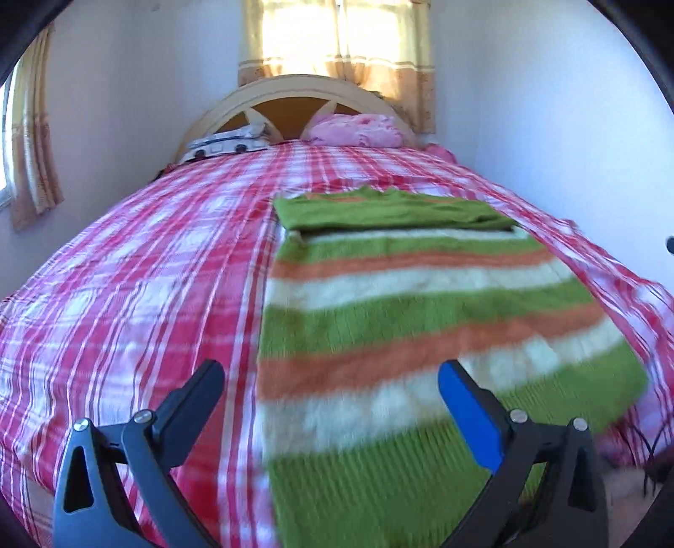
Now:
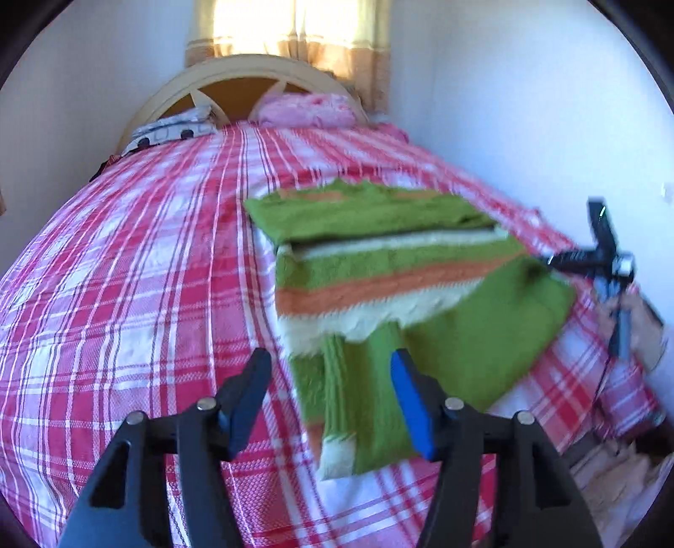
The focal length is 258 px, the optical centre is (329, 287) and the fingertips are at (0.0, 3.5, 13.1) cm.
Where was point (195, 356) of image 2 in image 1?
[197, 305]
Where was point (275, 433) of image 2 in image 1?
[237, 370]
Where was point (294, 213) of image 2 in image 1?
[313, 209]
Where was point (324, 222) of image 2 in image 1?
[336, 215]
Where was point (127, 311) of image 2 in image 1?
[157, 273]
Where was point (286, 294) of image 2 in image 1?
[281, 266]
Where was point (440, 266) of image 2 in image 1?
[440, 254]
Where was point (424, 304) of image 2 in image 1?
[410, 282]
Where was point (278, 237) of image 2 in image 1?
[289, 224]
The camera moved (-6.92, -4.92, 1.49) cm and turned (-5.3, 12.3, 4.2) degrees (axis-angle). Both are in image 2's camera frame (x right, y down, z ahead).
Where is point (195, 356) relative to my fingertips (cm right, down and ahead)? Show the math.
Match in image 1: (197, 305)
Lens distortion: noticeable, but triangulation still works here
Without the rotation = (197, 305) rotated by (5.3, -12.3, -4.2) degrees = (119, 295)
Parallax in x = 119 - 195 = -76 px
Pixels from centre = 119 - 329 = -210 px
Depth = (focal length · move right - pixels from centre · move ahead) / parallax = (258 · (-6.92) - (-210) · 1.49) / (-76) = (-1785.36 - (-312.9)) / (-76) = -1472.46 / (-76) = 19.4 cm
Right of the camera ≈ -11.5 cm
Down from the camera ≈ 5.9 cm
Offset = (right, down, depth) - fingertips = (-11.5, 5.9, 19.4) - (0.0, 3.5, 13.1) = (-11.5, 2.4, 6.3) cm
If I closed now, would that point be between the fingertips? no
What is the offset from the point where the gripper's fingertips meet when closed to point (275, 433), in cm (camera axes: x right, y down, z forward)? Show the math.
Match in image 1: (237, 370)
Lens distortion: noticeable, but triangulation still works here
Without the rotation = (237, 370) rotated by (5.3, -12.3, -4.2) degrees = (178, 361)
Parallax in x = 178 - 275 = -97 px
Pixels from centre = 178 - 329 = -151 px
Depth = (focal length · move right - pixels from centre · move ahead) / parallax = (258 · (-6.92) - (-151) · 1.49) / (-97) = (-1785.36 - (-224.99)) / (-97) = -1560.37 / (-97) = 16.1 cm
Right of the camera ≈ -3.9 cm
Down from the camera ≈ 10.4 cm
Offset = (right, down, depth) - fingertips = (-3.9, 10.4, 16.1) - (0.0, 3.5, 13.1) = (-3.9, 6.9, 3.0) cm
If I closed now, would that point be between the fingertips? no
